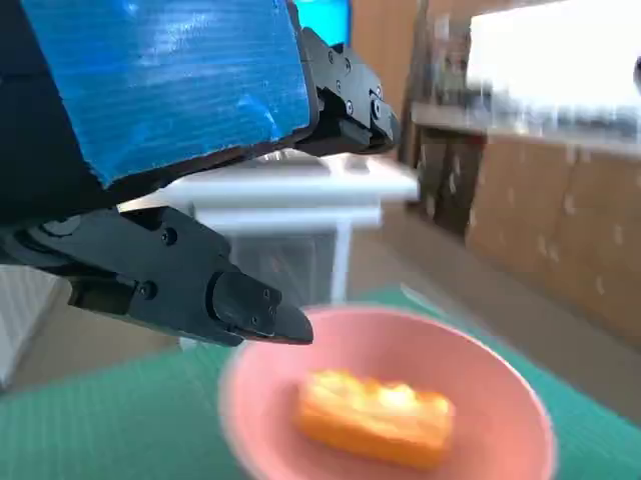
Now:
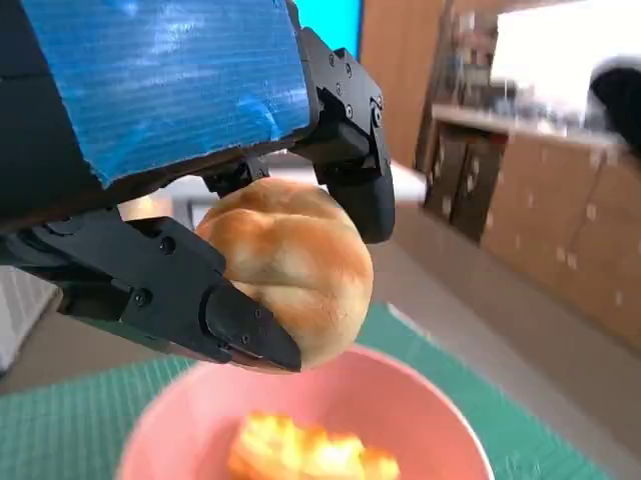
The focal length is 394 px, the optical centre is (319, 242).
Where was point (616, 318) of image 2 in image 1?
[598, 305]
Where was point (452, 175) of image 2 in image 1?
[434, 176]
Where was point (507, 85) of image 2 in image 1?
[482, 89]
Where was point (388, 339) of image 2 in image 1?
hidden
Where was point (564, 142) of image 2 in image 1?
[540, 141]
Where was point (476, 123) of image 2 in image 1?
[455, 126]
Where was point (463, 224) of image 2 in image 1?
[447, 224]
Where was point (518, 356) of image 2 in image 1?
[509, 346]
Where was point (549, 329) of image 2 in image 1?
[536, 319]
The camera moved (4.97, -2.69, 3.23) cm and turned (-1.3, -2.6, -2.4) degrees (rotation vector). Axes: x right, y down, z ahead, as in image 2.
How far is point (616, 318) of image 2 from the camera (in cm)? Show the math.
Match in image 1: (598, 305)
Lens distortion: small
Without the rotation = (598, 305) rotated by (1.3, 2.6, 2.4) degrees = (622, 310)
Shift in y = 310 - 318 = -8 px, too small to triangulate
Depth ~ 177.3 cm
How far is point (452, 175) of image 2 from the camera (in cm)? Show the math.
Match in image 1: (434, 176)
Lens distortion: small
Without the rotation = (434, 176) rotated by (1.3, 2.6, 2.4) degrees = (457, 171)
Shift in x = 457 - 452 = 5 px, too small to triangulate
Depth ~ 289.6 cm
